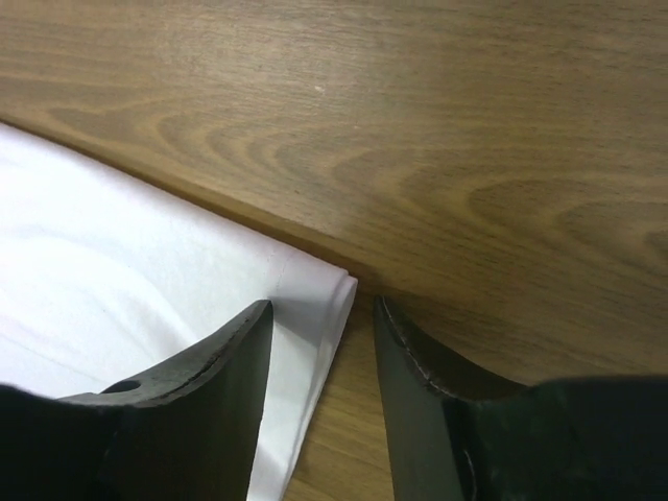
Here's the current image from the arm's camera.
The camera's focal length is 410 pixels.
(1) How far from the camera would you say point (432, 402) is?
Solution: 6.4 cm.
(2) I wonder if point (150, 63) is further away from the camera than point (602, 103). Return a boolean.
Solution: True
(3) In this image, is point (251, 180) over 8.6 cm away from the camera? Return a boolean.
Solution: True
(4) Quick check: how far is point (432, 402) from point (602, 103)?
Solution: 9.4 cm.
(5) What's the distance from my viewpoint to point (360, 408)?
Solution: 17.2 cm.
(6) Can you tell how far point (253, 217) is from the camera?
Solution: 15.8 cm.
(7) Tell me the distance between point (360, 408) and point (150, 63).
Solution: 15.8 cm.
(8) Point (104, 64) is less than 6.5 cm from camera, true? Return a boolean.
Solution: False
